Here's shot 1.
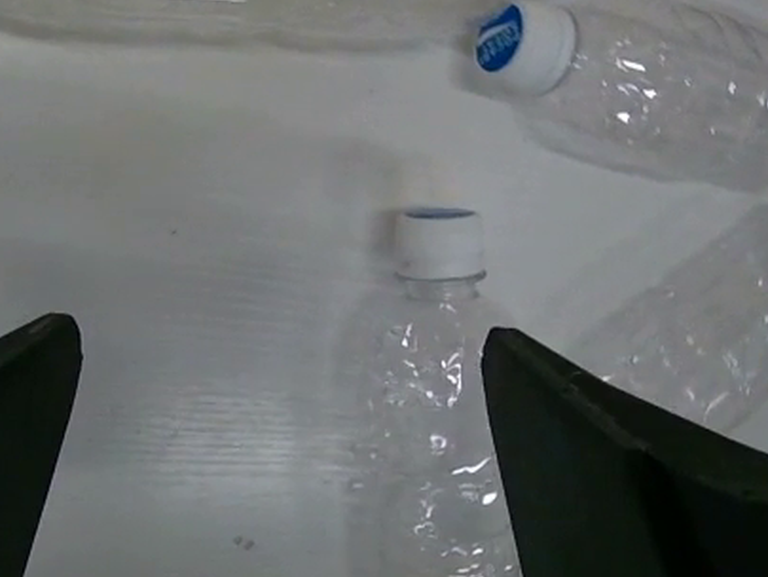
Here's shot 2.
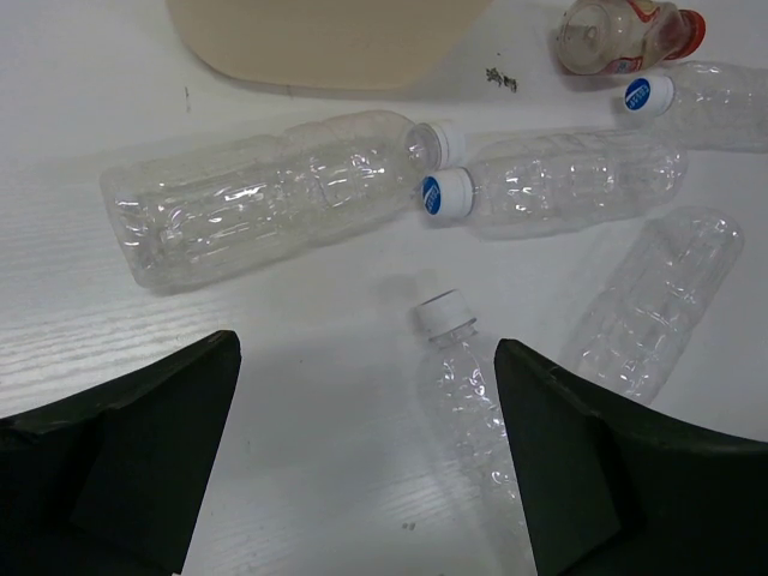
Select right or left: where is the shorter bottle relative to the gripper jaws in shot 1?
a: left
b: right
b
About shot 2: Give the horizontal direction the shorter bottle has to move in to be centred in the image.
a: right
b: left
b
